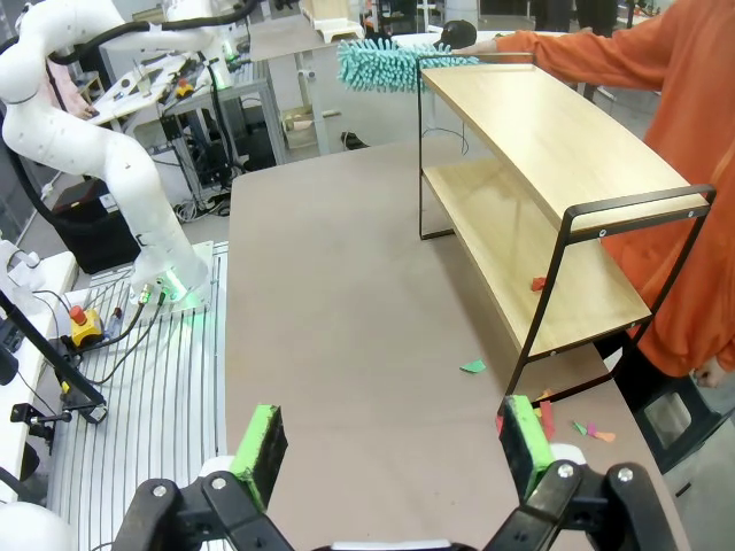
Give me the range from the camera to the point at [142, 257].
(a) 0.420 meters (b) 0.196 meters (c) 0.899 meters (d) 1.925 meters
c
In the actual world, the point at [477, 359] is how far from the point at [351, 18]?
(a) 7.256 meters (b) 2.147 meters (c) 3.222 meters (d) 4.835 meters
b
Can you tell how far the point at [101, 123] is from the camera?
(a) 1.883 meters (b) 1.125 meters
a
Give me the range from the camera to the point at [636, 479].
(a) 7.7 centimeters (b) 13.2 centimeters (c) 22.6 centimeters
a
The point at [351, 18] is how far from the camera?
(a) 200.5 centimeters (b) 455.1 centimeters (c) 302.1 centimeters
a
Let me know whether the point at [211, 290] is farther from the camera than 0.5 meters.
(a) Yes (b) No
a
